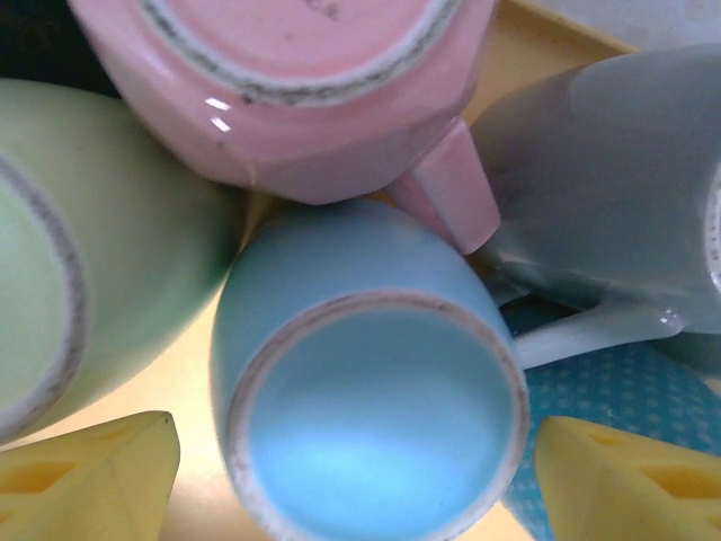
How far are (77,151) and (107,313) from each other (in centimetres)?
2.9

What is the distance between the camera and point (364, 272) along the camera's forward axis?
0.266ft

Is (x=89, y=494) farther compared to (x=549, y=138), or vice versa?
(x=549, y=138)

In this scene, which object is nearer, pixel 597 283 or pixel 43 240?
pixel 43 240

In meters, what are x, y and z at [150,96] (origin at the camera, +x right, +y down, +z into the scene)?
(-0.029, -0.026, 0.064)

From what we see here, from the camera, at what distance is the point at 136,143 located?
0.298 ft

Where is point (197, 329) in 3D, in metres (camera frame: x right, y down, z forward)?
(-0.062, 0.022, 0.177)

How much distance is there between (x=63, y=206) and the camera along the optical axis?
0.069 metres

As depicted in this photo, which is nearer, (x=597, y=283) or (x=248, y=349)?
(x=248, y=349)

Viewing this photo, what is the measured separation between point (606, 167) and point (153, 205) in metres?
0.100

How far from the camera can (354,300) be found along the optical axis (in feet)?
0.249

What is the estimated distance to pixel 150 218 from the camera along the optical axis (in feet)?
0.283

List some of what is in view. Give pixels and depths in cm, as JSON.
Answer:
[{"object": "yellow tray", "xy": [541, 45], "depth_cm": 16.9}, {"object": "light blue mug", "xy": [377, 417], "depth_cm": 8.0}]

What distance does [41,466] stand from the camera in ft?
0.233

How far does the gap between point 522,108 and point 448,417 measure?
0.106m

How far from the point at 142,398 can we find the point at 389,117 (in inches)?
6.53

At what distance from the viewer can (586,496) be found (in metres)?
0.076

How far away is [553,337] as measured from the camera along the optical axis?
122 mm
